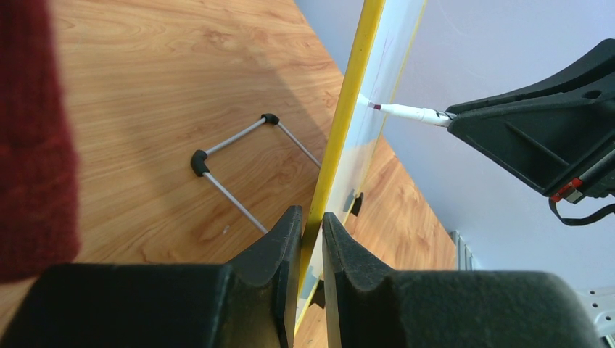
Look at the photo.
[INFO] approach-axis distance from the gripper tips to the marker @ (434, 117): 3 inches
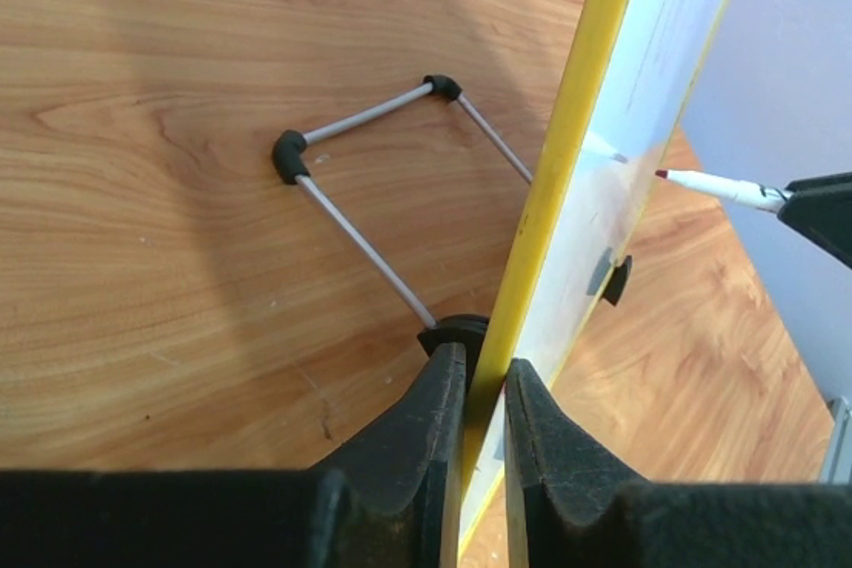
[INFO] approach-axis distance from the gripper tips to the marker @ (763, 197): 5 inches
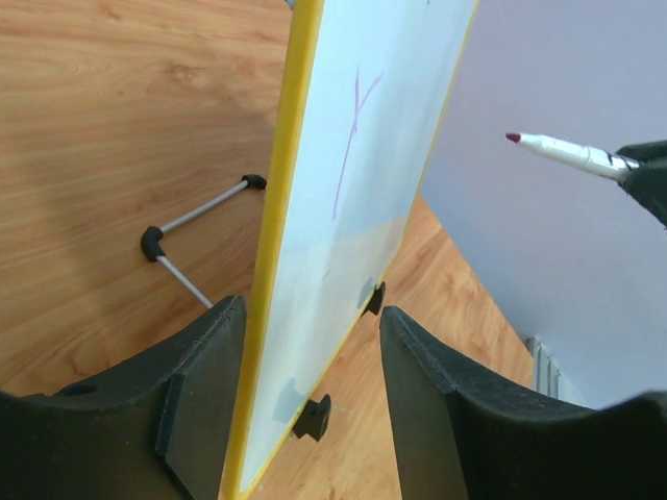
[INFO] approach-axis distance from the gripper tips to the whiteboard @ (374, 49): 3 inches
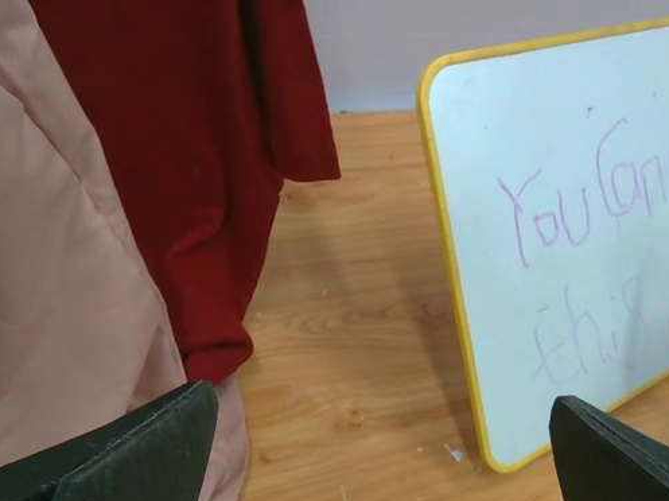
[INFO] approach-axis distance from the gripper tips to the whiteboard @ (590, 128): 11 inches
